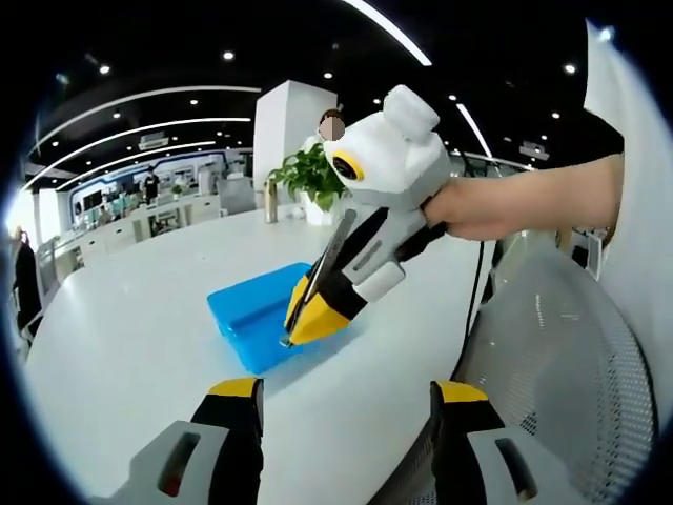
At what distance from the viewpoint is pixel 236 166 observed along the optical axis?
450.3cm

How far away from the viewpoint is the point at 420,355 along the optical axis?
249mm

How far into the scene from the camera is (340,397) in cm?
19.5

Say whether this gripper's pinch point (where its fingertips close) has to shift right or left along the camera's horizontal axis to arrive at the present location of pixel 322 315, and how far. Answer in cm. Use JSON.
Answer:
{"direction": "left", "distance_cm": 2.2}

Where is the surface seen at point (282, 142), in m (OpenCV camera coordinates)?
(-0.872, -1.707, 2.443)

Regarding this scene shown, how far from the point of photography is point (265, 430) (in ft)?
0.498

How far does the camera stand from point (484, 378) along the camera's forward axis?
0.668 feet

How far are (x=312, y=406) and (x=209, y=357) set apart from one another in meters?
0.145

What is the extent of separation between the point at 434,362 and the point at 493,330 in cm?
10.7

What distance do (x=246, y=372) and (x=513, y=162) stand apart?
623.0cm

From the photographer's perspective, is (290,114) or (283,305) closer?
(283,305)

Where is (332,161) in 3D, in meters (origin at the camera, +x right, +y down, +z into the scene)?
(-0.012, -0.080, 0.143)

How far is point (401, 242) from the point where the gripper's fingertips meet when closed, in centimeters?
8.7

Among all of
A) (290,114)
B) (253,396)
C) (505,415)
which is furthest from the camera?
(290,114)

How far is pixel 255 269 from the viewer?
44.7cm

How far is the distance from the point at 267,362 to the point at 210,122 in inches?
200.44

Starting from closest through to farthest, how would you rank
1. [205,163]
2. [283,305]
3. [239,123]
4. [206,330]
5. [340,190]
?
[206,330]
[283,305]
[340,190]
[239,123]
[205,163]

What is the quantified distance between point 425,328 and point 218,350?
0.281 meters

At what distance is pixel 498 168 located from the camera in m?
3.967

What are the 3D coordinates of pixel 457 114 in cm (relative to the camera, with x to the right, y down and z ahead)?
(193.9, -284.0, 285.3)

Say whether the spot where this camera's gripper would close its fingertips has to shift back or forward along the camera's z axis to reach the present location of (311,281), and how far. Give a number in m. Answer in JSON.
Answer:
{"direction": "forward", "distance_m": 0.062}

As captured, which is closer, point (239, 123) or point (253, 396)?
point (253, 396)

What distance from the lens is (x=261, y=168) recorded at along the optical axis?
113.22 inches

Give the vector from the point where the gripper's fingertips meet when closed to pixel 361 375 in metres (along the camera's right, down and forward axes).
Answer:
(0.009, 0.051, 0.106)

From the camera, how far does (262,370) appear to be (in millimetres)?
210

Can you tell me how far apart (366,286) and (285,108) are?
10.068 ft
